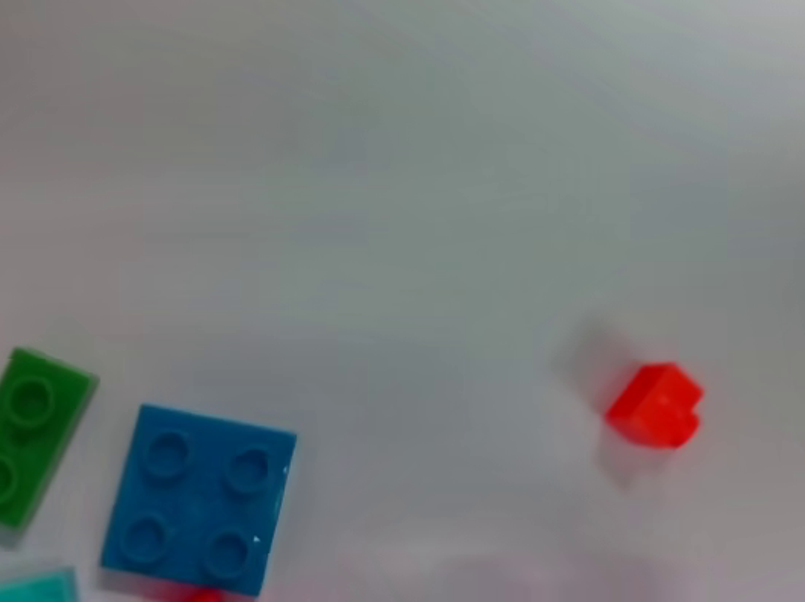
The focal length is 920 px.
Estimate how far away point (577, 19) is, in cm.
21.6
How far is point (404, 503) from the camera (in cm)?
19.4
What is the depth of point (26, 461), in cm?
17.6
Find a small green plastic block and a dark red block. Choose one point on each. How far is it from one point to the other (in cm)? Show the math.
Small green plastic block: pixel (41, 396), depth: about 17.9 cm
Dark red block: pixel (653, 412), depth: about 19.3 cm
Difference in the image plane: about 12.1 cm
Depth difference = 19.3 - 17.9 = 1.4 cm
Total distance = sqrt(difference in the image plane^2 + depth difference^2) = sqrt(12.1^2 + 1.4^2) = 12.2 cm
